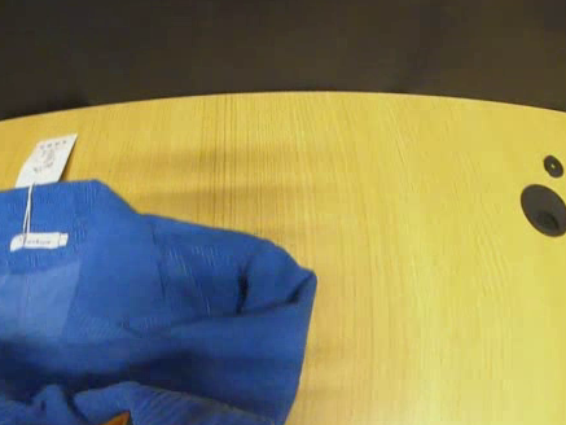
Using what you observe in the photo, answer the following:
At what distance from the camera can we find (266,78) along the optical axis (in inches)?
15.02

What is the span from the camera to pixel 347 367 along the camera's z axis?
25.7cm

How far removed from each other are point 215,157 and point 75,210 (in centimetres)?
13.3

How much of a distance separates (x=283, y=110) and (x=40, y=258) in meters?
0.270

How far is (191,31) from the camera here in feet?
1.040

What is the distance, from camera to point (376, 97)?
40.4 cm

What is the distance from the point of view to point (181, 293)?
273 mm

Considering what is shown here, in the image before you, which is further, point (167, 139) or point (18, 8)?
point (167, 139)

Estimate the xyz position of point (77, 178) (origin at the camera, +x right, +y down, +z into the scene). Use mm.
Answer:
(-188, -40, 350)

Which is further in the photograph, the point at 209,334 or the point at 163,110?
the point at 163,110

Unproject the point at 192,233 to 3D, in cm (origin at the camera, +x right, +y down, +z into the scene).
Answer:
(-6.7, 1.8, 30.2)

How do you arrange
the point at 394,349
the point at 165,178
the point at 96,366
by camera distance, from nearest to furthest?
the point at 96,366, the point at 394,349, the point at 165,178

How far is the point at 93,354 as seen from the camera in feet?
0.791

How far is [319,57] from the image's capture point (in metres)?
0.357

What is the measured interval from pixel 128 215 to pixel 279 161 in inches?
5.44

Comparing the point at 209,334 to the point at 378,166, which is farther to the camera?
the point at 378,166

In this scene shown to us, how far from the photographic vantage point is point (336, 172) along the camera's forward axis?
350mm

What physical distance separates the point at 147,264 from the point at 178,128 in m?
0.168

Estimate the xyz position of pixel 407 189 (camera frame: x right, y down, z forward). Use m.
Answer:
(0.107, -0.023, 0.343)

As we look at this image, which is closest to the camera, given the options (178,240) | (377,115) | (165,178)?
(178,240)

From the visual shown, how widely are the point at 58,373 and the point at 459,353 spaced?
11.14 inches

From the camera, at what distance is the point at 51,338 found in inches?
9.93

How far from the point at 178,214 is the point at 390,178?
0.601 feet
